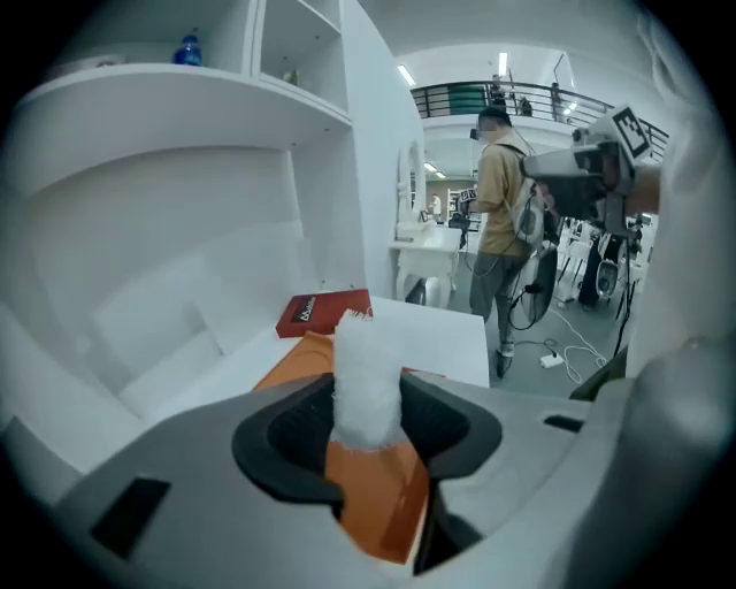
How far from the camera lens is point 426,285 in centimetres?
209.6

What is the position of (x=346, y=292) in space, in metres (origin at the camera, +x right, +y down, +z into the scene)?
(-0.060, 0.002, 0.544)

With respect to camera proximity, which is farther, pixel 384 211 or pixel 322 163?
pixel 384 211

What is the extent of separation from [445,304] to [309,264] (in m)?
1.03

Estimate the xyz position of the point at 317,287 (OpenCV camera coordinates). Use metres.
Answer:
(-0.180, -0.019, 0.641)

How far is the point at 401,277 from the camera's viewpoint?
1298 mm

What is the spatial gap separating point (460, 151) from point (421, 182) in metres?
2.88

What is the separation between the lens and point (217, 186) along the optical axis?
1.004 ft

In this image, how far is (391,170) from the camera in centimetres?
101.3

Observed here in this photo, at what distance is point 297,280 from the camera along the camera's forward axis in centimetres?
57.2

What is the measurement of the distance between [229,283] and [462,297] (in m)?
2.20

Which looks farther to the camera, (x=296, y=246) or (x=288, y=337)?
(x=296, y=246)

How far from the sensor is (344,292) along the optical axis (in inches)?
21.46

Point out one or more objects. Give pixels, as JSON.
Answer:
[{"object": "box floor", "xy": [380, 502]}]

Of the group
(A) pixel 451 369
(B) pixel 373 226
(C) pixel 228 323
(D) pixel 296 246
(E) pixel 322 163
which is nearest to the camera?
(A) pixel 451 369

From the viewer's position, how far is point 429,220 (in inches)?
64.54

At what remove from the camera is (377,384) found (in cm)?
9.7

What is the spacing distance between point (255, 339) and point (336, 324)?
9.29 inches
